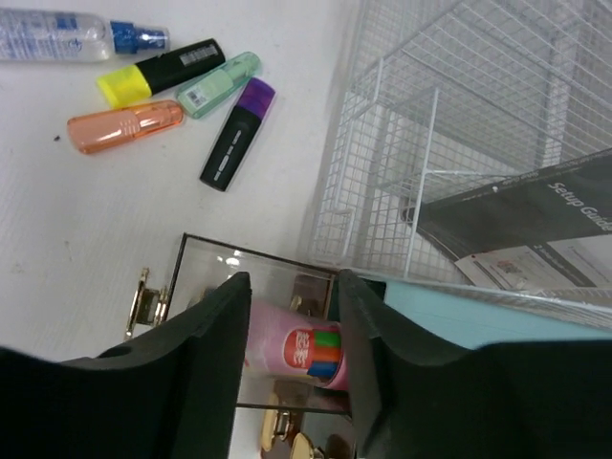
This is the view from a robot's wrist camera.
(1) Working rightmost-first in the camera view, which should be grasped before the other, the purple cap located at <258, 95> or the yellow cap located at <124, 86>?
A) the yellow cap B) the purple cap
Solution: B) the purple cap
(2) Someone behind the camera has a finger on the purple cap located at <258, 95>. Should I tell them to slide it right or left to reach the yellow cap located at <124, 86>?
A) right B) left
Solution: B) left
